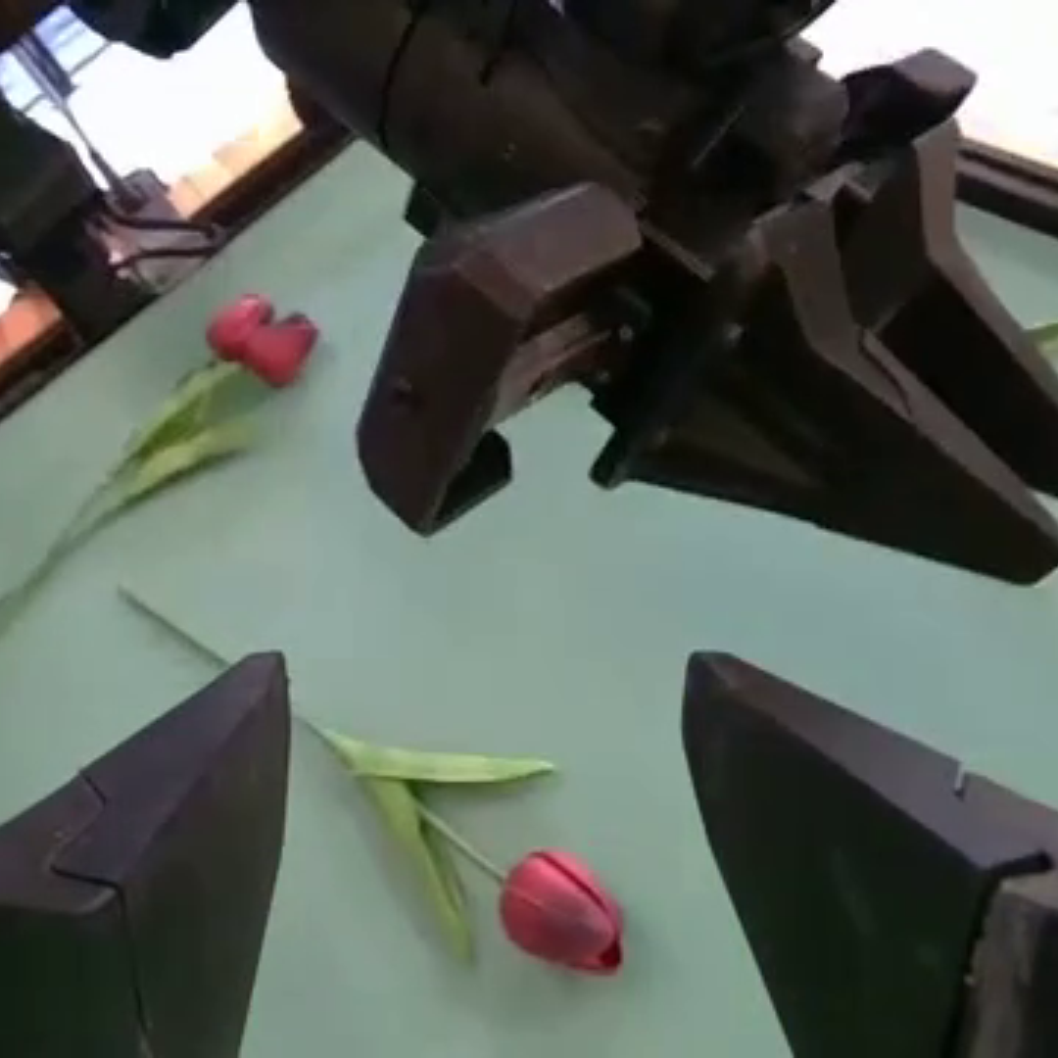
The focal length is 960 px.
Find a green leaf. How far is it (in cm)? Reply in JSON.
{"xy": [389, 792], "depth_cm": 38.6}
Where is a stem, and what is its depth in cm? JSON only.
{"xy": [454, 839], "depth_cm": 36.8}
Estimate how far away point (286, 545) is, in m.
0.501
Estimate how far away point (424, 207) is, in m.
0.215
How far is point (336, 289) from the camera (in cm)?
60.6
